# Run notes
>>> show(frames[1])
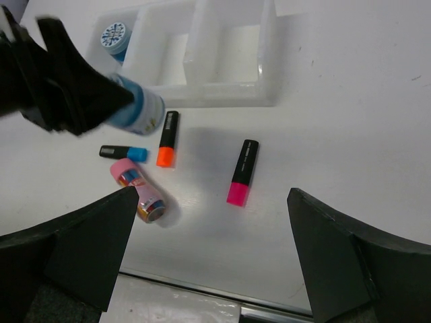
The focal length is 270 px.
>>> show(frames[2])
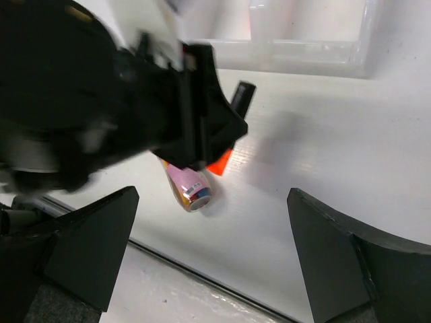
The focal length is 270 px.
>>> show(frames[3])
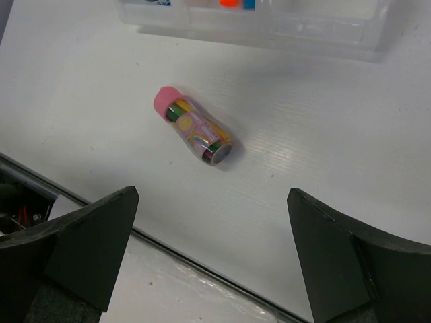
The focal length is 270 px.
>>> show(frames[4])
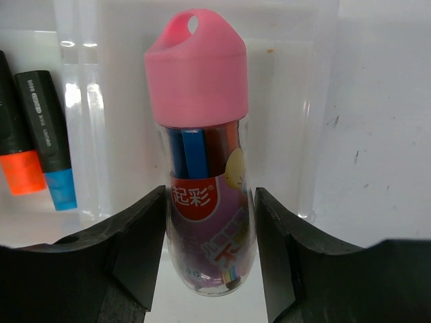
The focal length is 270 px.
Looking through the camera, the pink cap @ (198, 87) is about 10.9 cm away.
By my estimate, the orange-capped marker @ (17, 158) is 19.2 cm from the camera.
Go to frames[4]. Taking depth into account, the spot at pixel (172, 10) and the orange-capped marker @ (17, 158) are 15.7 cm apart.
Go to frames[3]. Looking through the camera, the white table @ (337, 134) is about 29.1 cm away.
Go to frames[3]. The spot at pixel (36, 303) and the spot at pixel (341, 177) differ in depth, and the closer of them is the spot at pixel (36, 303).
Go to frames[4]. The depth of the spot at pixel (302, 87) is 20.9 cm.
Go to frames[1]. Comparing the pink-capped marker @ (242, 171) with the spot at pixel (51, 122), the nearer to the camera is the spot at pixel (51, 122).
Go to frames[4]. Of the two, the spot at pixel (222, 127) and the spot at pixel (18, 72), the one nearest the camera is the spot at pixel (222, 127).
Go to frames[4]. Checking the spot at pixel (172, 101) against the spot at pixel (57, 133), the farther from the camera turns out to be the spot at pixel (57, 133).
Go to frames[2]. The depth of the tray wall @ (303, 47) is 30.2 cm.
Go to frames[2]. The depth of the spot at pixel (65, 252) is 8.4 cm.
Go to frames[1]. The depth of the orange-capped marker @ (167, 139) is 46.2 cm.
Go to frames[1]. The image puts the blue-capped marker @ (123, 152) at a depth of 48.4 cm.
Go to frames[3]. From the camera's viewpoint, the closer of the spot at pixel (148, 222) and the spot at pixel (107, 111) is the spot at pixel (148, 222).
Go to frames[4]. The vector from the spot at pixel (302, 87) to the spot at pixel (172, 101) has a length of 13.1 cm.
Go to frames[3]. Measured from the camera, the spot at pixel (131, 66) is 42.8 cm away.
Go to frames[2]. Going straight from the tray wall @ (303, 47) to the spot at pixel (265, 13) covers 5.7 cm.
